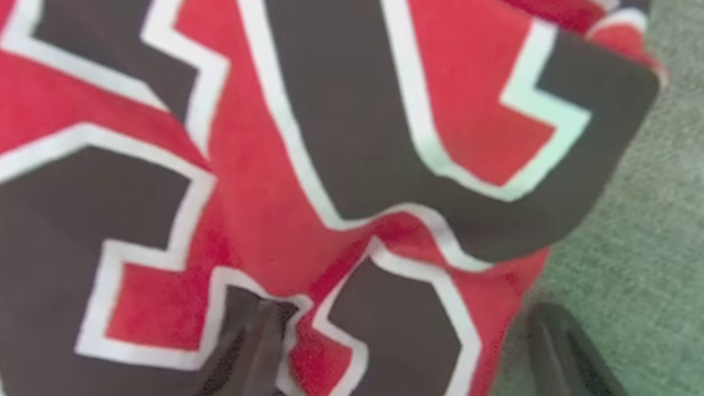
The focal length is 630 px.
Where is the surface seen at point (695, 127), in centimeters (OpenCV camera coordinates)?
(4.9, -1.0, 8.7)

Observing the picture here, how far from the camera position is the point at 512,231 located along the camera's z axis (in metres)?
0.078

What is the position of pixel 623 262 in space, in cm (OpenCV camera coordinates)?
(3.9, 0.9, 9.0)

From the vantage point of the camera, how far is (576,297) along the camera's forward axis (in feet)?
0.300

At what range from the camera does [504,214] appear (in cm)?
7.7

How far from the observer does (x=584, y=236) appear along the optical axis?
0.091 m

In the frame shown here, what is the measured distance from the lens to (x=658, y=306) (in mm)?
88

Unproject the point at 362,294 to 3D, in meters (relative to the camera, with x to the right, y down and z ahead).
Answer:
(0.001, 0.013, 0.086)

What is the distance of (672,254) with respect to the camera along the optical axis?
88mm

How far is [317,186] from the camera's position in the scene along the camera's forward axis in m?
0.081

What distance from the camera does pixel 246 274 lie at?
0.303 feet

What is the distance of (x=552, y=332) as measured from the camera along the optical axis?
0.087 metres
